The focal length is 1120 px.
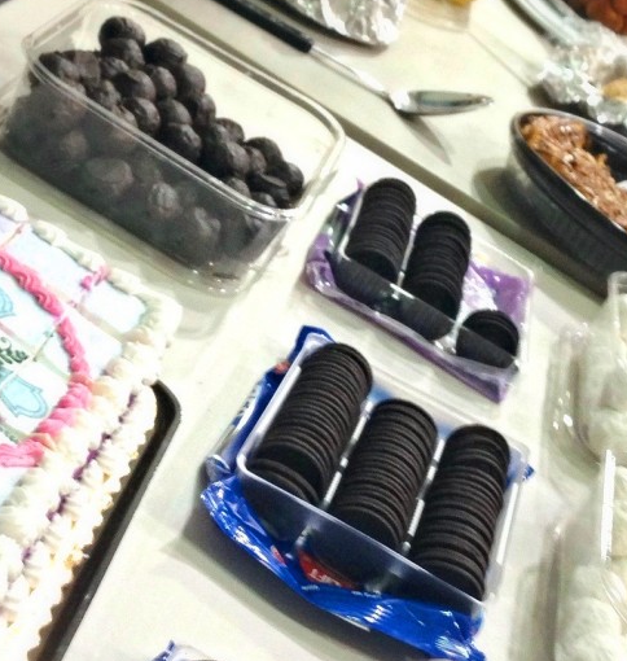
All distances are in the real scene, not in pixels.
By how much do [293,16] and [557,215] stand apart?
1.40 feet

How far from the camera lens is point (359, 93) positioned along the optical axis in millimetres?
1346

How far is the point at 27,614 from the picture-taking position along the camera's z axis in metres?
0.62

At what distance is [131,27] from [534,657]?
0.64 m

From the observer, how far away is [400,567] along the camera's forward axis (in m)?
0.78

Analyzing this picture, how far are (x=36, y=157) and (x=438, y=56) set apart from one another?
30.0 inches

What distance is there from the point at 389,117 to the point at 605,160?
29cm

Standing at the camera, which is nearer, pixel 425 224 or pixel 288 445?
pixel 288 445

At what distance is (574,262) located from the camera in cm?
131

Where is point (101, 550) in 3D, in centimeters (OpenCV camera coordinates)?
(-13, 13, 70)

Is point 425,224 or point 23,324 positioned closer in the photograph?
point 23,324

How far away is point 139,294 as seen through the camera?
774mm

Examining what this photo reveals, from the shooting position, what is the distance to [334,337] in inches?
39.8

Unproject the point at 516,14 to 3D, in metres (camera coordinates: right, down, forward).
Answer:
(0.33, -0.51, 1.77)

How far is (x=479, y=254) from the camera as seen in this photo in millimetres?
1197

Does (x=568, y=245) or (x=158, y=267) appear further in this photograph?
(x=568, y=245)

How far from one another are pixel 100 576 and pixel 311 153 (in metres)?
0.55

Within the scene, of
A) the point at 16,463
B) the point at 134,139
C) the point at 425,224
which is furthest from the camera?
the point at 425,224

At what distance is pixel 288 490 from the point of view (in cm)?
78

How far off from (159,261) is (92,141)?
0.38 ft

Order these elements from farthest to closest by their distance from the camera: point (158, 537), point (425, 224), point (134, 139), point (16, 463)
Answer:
point (425, 224), point (134, 139), point (158, 537), point (16, 463)

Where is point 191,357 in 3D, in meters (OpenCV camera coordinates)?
(-0.10, 0.02, 0.90)

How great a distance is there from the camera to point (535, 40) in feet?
5.67
